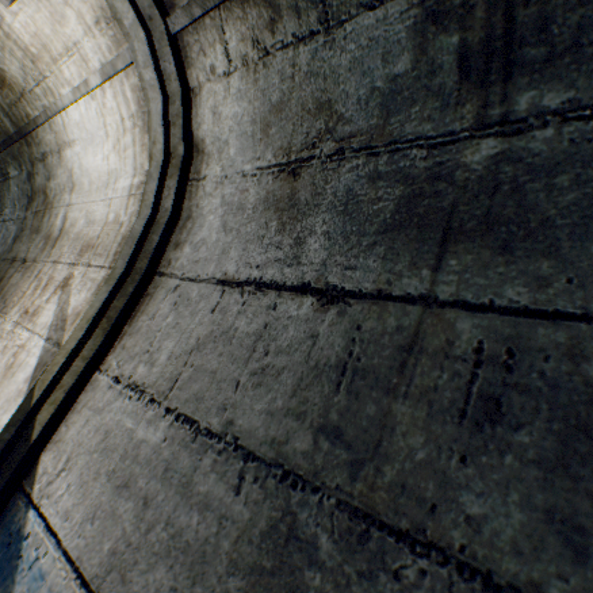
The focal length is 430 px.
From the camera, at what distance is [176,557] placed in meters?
0.79

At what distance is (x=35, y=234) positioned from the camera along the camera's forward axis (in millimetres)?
2783

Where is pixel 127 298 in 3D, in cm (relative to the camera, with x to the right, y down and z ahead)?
(-52, 0, 141)

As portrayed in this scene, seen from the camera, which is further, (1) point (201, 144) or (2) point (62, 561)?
(1) point (201, 144)

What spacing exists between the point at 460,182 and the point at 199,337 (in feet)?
2.33

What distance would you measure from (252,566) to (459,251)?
1.93 feet

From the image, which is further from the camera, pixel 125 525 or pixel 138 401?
pixel 138 401

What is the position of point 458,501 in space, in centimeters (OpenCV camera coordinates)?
(21, 26, 54)

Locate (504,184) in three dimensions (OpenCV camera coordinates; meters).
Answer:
(0.35, -0.19, 0.68)

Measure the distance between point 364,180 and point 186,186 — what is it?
787 mm

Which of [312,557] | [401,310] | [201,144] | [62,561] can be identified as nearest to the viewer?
[312,557]

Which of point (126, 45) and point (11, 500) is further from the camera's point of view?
point (126, 45)

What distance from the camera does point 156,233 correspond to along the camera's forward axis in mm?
1479

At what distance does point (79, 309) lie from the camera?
1735mm

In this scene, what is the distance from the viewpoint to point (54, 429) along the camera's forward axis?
4.28 feet

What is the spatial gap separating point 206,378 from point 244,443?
8.9 inches

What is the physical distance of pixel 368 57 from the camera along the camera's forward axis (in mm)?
921

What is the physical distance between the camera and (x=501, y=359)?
59 cm

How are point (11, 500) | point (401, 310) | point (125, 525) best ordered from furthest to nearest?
point (11, 500), point (125, 525), point (401, 310)

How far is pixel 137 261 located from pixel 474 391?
3.98ft

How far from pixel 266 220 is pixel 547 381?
30.8 inches

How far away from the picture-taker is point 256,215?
1171 mm

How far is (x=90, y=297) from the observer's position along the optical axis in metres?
1.73
